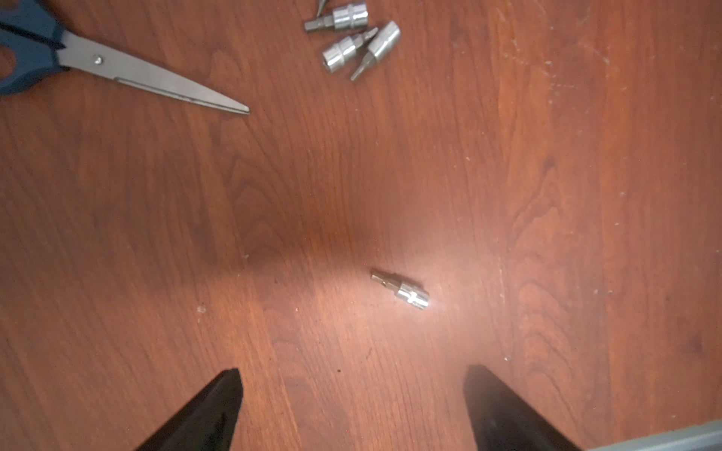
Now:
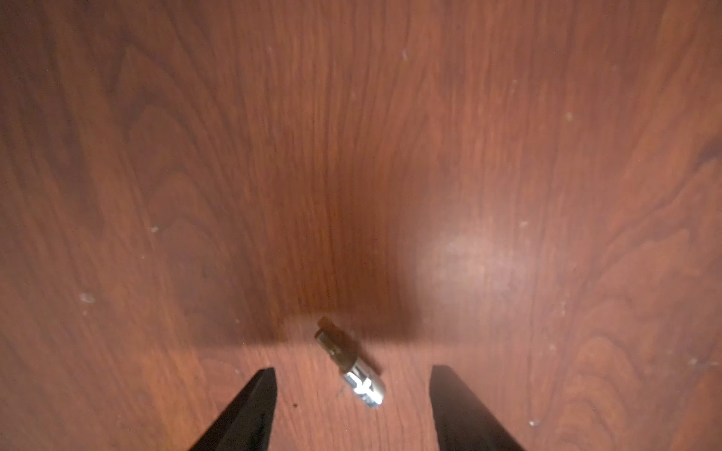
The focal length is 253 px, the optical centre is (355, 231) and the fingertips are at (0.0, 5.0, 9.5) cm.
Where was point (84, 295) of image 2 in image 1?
[199, 307]
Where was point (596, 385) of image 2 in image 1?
[539, 320]
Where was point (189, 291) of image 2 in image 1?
[266, 294]
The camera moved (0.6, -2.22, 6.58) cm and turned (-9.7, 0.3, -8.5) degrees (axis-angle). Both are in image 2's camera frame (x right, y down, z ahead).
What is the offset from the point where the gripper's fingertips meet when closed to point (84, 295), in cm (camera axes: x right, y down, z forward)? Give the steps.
Same point in image 1: (199, 307)
Lens distortion: small
With the camera's turn undone = (199, 307) rotated by (9.7, -0.3, 8.5) degrees = (195, 239)
Parallax in x = 195 - 84 = 111 px
Pixels from centre = 195 - 355 = -160 px
Depth = (focal length * move right - pixels from centre * move ahead) / parallax = (253 * 0.6 - (-160) * 6.58) / 111 = (151.8 - (-1052.8)) / 111 = 1204.6 / 111 = 10.9 cm
Right of the camera ~ -11.7 cm
Down from the camera ~ 2.5 cm
Offset = (right, down, depth) - fingertips = (-11.7, 2.5, 10.9) - (0.0, 5.0, 9.5) = (-11.7, -2.5, 1.4) cm
Between the fingers? no
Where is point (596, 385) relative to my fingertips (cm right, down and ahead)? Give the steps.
Same point in image 1: (539, 320)
Lens distortion: small
With the camera's turn undone = (539, 320) rotated by (9.7, -0.3, 8.5) degrees = (516, 298)
Parallax in y = 298 - 385 = -87 px
Pixels from centre = 298 - 231 = 67 px
Depth = (focal length * move down - pixels from centre * move ahead) / parallax = (253 * (-2.22) - 67 * 6.58) / (-87) = (-561.66 - 440.86) / (-87) = -1002.52 / (-87) = 11.5 cm
Right of the camera ~ 11.0 cm
Down from the camera ~ 6.5 cm
Offset = (right, down, depth) - fingertips = (11.0, 6.5, 11.5) - (0.0, 5.0, 9.5) = (11.0, 1.5, 2.0) cm
Between the fingers? no
